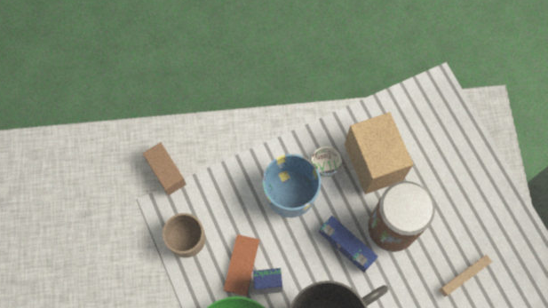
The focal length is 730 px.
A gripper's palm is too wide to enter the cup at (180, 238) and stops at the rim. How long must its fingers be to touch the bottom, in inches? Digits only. 1.4
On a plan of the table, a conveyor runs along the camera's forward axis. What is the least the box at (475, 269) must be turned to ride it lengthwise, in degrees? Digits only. 55
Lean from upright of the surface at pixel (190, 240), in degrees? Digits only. 90
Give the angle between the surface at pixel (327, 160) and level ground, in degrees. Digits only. 0
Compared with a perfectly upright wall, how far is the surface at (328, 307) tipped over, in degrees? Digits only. 90
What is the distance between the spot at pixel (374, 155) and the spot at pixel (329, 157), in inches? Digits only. 3.8
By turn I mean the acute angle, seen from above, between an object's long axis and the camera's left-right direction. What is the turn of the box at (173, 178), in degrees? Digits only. 57
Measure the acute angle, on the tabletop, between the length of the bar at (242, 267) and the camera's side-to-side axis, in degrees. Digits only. 78
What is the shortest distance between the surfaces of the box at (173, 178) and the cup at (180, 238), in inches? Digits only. 1.5
